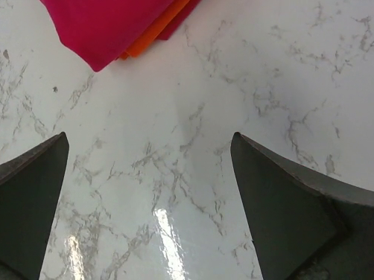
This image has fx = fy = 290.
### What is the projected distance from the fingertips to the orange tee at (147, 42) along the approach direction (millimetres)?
104 mm

